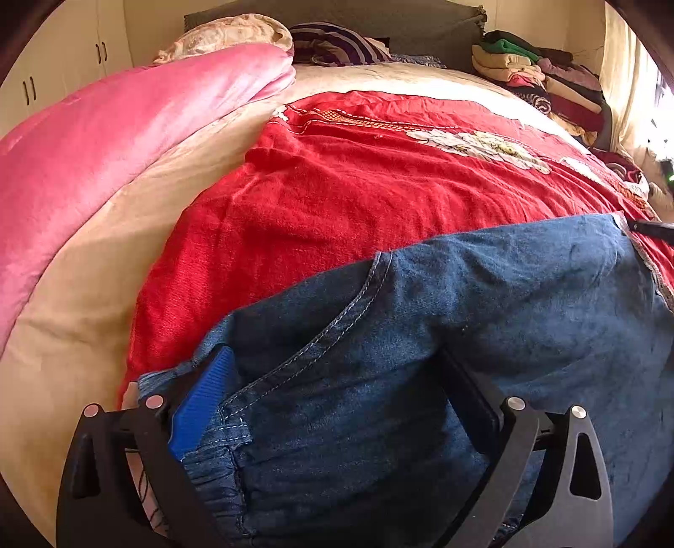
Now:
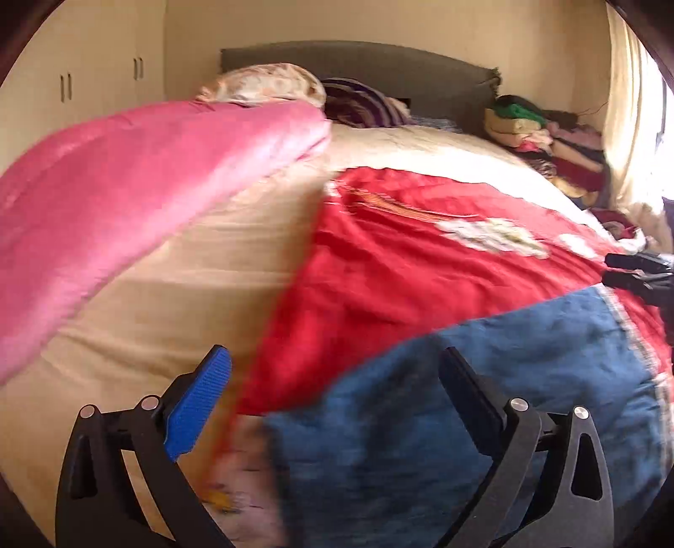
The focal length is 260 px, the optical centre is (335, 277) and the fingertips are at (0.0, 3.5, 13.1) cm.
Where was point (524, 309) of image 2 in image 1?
[526, 225]
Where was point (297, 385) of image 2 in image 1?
[177, 340]
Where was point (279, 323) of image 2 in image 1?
[162, 259]
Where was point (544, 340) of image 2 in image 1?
[562, 269]
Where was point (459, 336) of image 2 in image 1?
[426, 259]
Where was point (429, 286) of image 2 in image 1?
[382, 191]
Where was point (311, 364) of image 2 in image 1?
[195, 310]
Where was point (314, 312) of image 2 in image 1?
[202, 237]
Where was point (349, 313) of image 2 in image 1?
[251, 233]
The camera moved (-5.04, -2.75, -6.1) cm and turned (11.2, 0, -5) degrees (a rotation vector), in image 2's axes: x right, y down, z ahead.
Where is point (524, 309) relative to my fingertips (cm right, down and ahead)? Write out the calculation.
Same point in image 1: (526, 225)
Lens distortion: too large to triangulate
Depth by eye ≈ 20.1 cm
Right of the camera ≈ 18.3 cm
Down from the camera ≈ 3.0 cm
From the fingertips = (right, down, depth) - fingertips = (18.3, 3.0, 20.1) - (0.0, 3.5, 13.1) = (18.3, -0.5, 7.0) cm
Would closing now pinch that exact spot? no
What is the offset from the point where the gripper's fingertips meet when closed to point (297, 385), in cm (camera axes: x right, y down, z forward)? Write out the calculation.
Same point in image 1: (177, 340)
Lens distortion: too large to triangulate
Depth by eye ≈ 15.4 cm
Right of the camera ≈ -2.4 cm
Down from the camera ≈ 6.8 cm
From the fingertips = (right, down, depth) - fingertips = (-2.4, 6.8, 15.4) - (0.0, 3.5, 13.1) = (-2.4, 3.3, 2.3) cm
Would closing now pinch that exact spot? no
